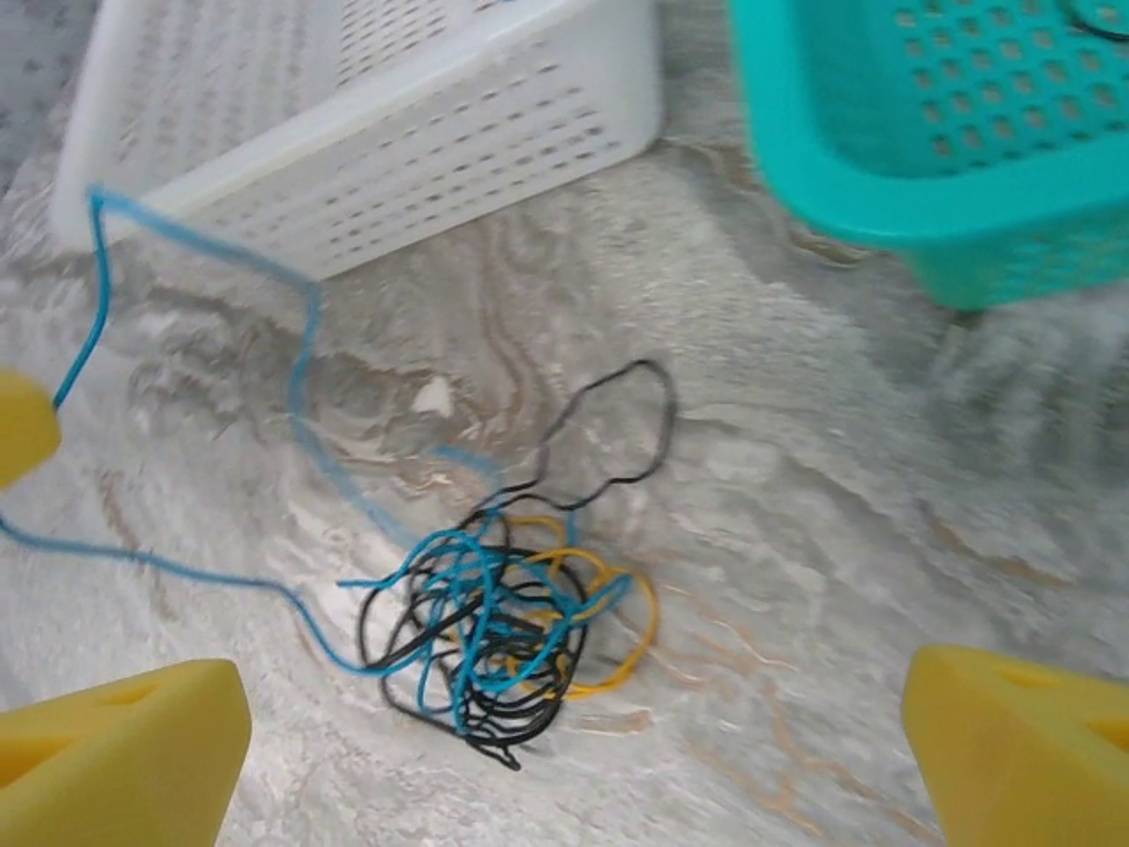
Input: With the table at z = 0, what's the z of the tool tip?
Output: I'd estimate 12.7 cm.
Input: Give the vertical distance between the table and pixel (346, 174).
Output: Its height is 7.2 cm.
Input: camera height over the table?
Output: The camera is at 21.8 cm.
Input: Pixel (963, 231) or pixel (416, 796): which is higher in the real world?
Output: It's pixel (963, 231).
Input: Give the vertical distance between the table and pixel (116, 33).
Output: Its height is 10.4 cm.
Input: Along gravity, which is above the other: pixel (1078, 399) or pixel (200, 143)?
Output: It's pixel (200, 143).
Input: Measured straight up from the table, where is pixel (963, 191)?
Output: Its height is 10.5 cm.
